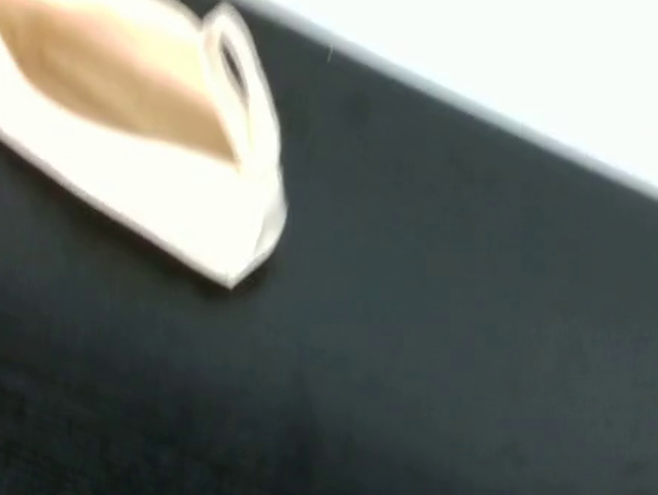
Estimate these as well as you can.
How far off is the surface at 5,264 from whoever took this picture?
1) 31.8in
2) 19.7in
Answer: 2) 19.7in
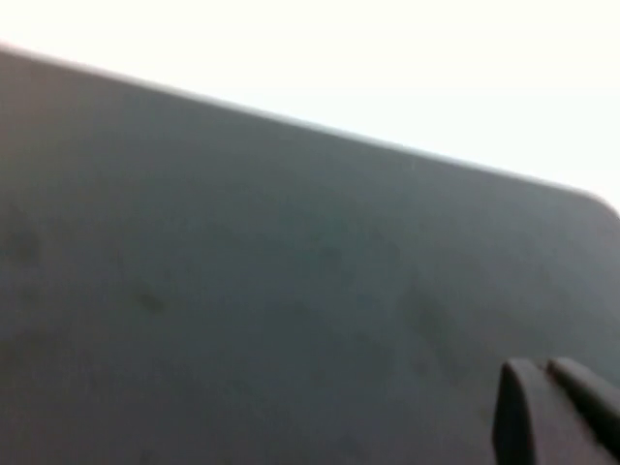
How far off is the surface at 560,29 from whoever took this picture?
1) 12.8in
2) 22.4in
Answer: 2) 22.4in
